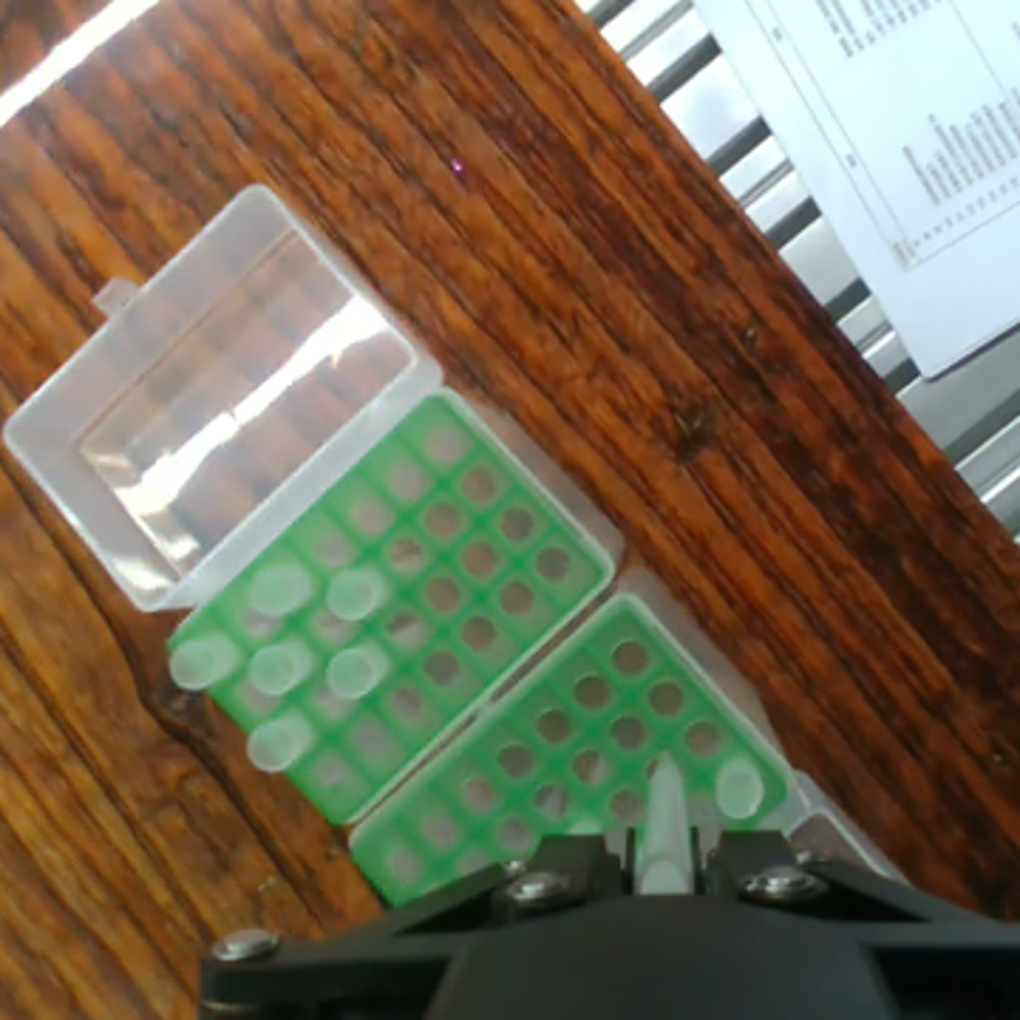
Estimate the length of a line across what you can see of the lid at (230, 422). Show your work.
Physical size ~ 9.4 cm
Opposite edges: (120, 303), (307, 505)
Size in the image = sqrt((307 - 120)**2 + (505 - 303)**2) = 275 px
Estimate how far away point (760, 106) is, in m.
0.54
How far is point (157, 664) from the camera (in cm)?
55.2
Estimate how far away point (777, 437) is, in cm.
54.3
